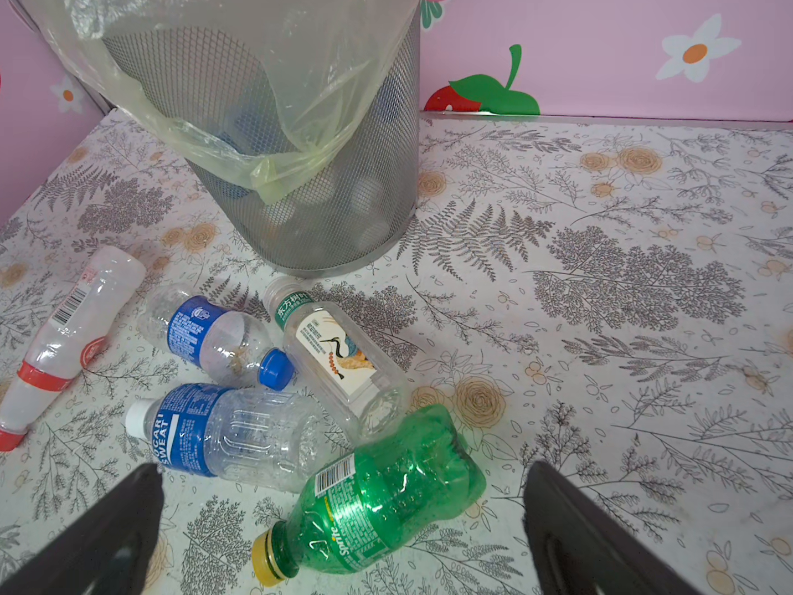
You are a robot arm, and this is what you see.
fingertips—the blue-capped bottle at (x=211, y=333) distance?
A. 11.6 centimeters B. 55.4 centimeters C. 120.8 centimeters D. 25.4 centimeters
D
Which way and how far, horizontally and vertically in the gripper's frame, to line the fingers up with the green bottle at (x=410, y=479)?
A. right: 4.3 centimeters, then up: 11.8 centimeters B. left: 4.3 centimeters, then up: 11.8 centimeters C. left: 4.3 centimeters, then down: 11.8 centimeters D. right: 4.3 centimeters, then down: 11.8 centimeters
D
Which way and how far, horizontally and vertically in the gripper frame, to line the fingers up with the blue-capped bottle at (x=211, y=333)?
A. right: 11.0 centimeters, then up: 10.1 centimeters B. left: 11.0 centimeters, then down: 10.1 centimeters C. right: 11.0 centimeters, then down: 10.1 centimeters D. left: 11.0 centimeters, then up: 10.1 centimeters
B
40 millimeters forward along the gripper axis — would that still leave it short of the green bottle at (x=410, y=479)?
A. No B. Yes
B
